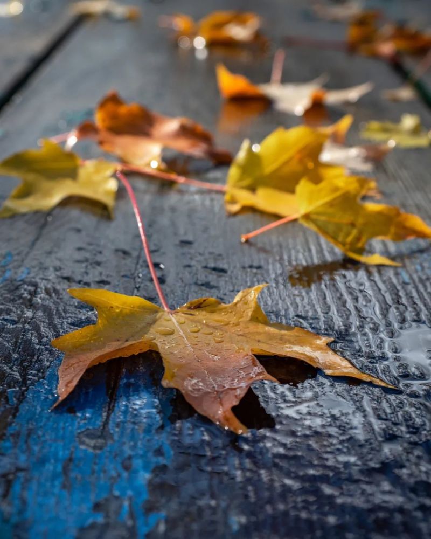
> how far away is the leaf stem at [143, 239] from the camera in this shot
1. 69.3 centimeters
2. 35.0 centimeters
2
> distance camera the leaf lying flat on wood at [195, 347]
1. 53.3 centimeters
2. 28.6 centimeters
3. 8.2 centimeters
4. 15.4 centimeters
2
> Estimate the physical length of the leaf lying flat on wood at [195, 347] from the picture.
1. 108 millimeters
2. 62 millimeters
1
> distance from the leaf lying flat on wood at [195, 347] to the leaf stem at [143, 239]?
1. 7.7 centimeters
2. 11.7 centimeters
1
